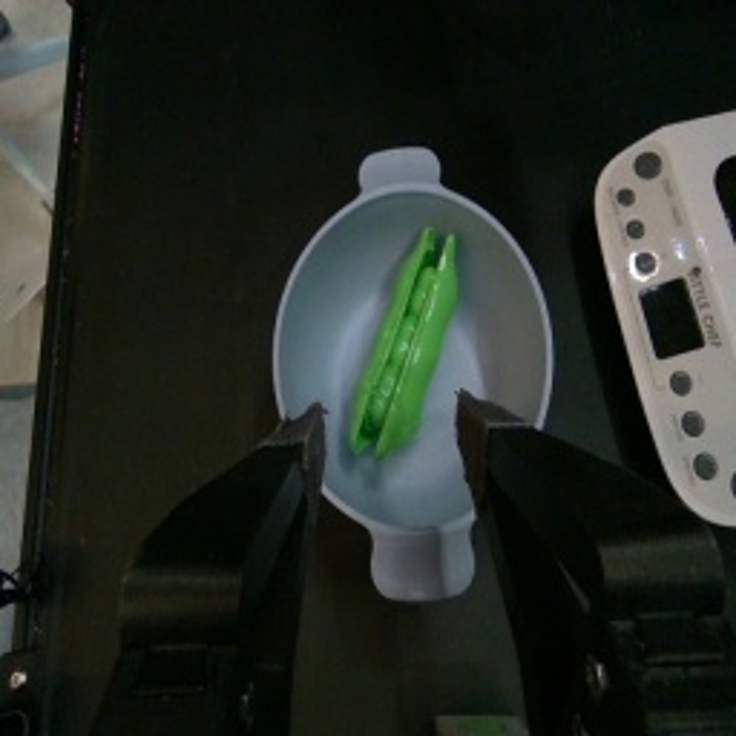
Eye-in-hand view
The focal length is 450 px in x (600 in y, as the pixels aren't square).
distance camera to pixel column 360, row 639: 21cm
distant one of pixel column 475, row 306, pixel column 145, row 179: pixel column 145, row 179
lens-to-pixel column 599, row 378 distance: 23cm
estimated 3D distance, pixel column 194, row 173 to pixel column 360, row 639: 22cm
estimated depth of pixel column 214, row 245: 26cm
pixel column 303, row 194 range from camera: 27cm
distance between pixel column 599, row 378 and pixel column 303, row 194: 18cm
